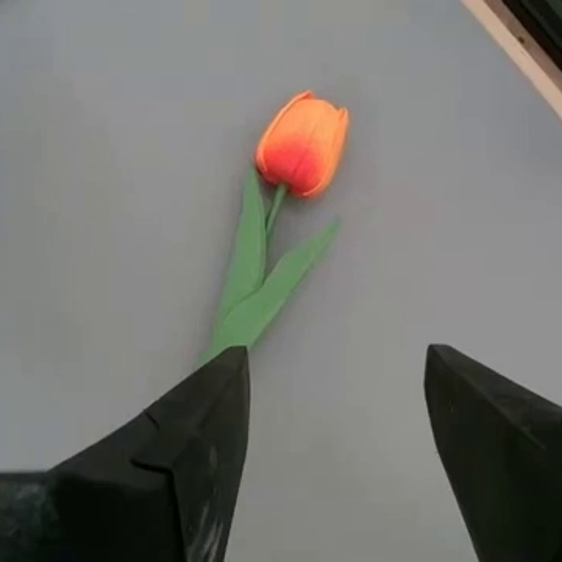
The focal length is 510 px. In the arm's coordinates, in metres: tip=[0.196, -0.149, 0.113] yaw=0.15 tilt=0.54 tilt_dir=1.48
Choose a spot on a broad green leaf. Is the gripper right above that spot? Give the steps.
Broad green leaf: pixel (250, 317)
Going straight down, the gripper lands at: (277, 366)
Gap right in the picture: about -0.013 m
Gap up in the picture: about 0.020 m
Picture right, in the arm's axes = (cos(yaw), sin(yaw)) = (cos(0.15), sin(0.15)) = (0.989, 0.149)
Picture up, in the arm's axes = (-sin(yaw), cos(yaw)) = (-0.149, 0.989)
Move = gap right * picture right + gap up * picture up = -0.013 * (0.989, 0.149) + 0.020 * (-0.149, 0.989) = (-0.016, 0.018) m
Target = tip + move = (0.196, -0.149) + (-0.016, 0.018) = (0.180, -0.131) m
Distance to move = sqrt((-0.016)^2 + 0.018^2) = 0.024 m
Lined up (within 0.02 m)? 0.024 >= 0.02, so no
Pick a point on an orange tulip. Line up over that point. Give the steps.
Orange tulip: pixel (300, 149)
Going straight down, the gripper lands at: (277, 366)
Gap right in the picture: about 0.006 m
Gap up in the picture: about 0.090 m
Picture right, in the arm's axes = (cos(yaw), sin(yaw)) = (cos(0.15), sin(0.15)) = (0.989, 0.149)
Picture up, in the arm's axes = (-sin(yaw), cos(yaw)) = (-0.149, 0.989)
Move = gap right * picture right + gap up * picture up = 0.006 * (0.989, 0.149) + 0.090 * (-0.149, 0.989) = (-0.007, 0.090) m
Target = tip + move = (0.196, -0.149) + (-0.007, 0.090) = (0.189, -0.059) m
Distance to move = sqrt((-0.007)^2 + 0.090^2) = 0.090 m
Lined up already (within 0.02 m)? 0.090 >= 0.02, so no
